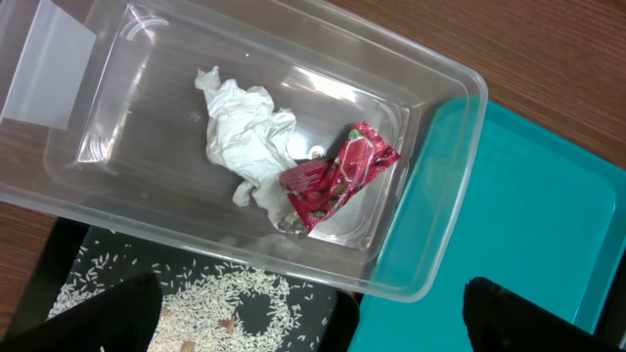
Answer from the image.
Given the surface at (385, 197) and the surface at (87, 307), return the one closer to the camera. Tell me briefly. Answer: the surface at (87, 307)
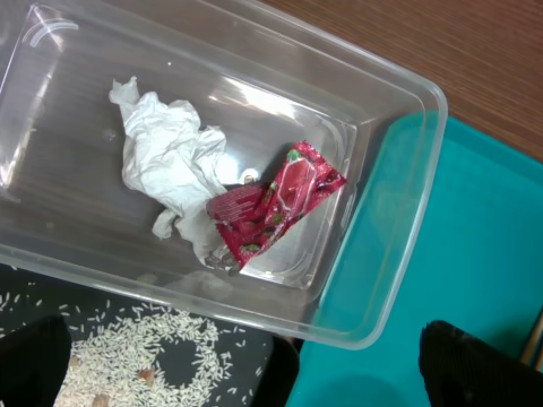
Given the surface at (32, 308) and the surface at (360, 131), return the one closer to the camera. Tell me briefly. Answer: the surface at (32, 308)
